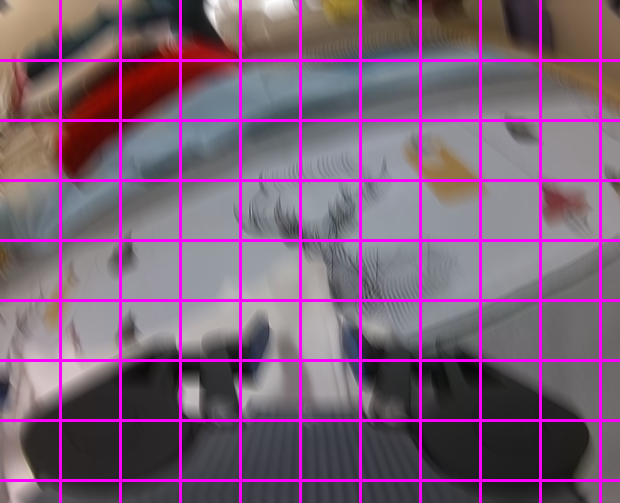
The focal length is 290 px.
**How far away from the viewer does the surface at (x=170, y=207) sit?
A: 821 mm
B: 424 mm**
B

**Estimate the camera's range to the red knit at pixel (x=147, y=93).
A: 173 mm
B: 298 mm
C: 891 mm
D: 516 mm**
D

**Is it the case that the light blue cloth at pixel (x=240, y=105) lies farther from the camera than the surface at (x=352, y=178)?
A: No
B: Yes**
B

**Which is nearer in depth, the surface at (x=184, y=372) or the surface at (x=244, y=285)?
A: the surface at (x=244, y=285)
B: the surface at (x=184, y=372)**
B

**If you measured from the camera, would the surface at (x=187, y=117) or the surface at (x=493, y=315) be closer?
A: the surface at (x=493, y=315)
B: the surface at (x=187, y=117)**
A

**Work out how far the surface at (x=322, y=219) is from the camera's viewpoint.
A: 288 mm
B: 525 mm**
A

